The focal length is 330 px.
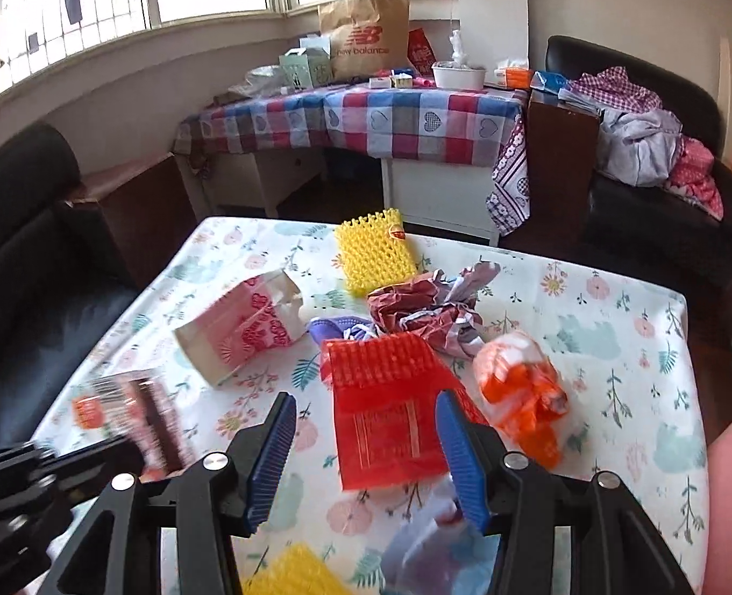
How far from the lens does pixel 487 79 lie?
3.200 ft

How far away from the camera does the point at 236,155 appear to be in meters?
1.15

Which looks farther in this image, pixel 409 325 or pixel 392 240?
pixel 392 240

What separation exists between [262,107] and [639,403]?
120.0cm

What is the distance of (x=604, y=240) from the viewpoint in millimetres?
692

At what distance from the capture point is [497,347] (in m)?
0.15

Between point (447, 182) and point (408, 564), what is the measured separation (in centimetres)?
95.7

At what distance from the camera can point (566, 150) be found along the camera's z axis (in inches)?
24.90

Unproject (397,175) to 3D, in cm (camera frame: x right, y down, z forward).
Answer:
(9.8, -38.5, 99.4)

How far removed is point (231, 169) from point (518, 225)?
3.608 ft

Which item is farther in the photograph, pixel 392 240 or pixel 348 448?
pixel 392 240

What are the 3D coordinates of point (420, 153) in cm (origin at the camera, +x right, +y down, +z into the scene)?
(15.3, -40.7, 86.2)

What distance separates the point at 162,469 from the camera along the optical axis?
0.12 metres

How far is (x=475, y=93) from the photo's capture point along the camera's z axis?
0.75 metres

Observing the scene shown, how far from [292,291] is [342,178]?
1521 millimetres

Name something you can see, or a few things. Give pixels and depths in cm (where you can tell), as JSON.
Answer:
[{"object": "pink paper bag", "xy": [241, 330], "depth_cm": 21.3}, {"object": "red mesh bag", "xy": [381, 405]}, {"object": "checked table", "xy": [354, 114], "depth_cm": 85.3}, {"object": "black armchair", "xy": [642, 218], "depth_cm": 61.1}, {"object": "orange bag", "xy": [520, 394], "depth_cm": 13.3}]

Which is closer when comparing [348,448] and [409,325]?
[348,448]

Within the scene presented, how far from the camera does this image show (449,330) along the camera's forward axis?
193 mm
